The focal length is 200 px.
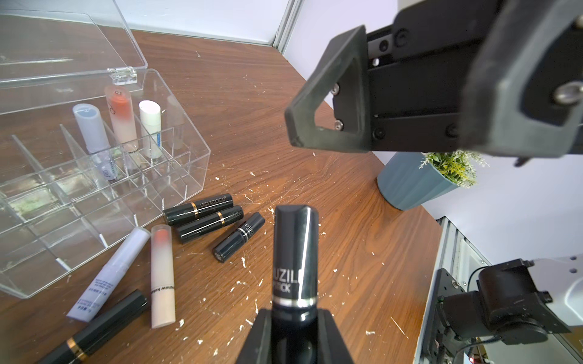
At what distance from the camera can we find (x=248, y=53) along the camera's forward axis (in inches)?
21.91

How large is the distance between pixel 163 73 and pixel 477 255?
83.7cm

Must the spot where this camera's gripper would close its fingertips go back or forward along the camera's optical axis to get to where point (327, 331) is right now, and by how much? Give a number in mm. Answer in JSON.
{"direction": "back", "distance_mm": 19}

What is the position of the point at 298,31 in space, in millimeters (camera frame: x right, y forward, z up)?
(22, 641, 488)

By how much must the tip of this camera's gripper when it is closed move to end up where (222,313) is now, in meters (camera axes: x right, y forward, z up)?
(-0.074, 0.122, -0.064)

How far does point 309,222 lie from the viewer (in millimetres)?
88

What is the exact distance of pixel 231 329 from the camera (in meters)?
0.214

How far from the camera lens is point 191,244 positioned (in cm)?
23.9

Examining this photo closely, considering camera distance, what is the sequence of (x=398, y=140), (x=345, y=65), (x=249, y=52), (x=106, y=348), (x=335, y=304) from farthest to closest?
1. (x=249, y=52)
2. (x=335, y=304)
3. (x=106, y=348)
4. (x=398, y=140)
5. (x=345, y=65)

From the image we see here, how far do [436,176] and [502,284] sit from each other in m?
0.183

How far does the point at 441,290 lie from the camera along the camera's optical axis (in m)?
0.396

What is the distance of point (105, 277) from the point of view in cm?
18.0

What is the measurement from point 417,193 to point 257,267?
36.8 centimetres

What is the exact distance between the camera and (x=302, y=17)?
62.0cm

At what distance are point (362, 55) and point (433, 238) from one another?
52.1 centimetres

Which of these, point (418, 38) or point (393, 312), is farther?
point (393, 312)

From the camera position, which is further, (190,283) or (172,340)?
(190,283)

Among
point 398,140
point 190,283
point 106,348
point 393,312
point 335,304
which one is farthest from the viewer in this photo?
point 393,312

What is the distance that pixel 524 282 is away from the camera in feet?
0.901

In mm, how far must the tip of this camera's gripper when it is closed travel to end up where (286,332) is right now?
16

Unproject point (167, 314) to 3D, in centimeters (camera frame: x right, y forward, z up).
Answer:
(-11.3, 18.5, -9.8)

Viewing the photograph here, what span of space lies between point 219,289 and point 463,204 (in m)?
0.642

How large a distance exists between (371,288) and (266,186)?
0.749 ft

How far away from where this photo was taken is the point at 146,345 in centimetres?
18.0

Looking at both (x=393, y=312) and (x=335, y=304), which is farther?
(x=393, y=312)

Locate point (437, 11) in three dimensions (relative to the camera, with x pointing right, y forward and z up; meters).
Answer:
(0.069, 0.097, 0.083)

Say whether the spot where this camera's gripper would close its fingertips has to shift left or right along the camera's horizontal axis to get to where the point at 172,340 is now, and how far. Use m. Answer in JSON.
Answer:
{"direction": "left", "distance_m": 0.110}
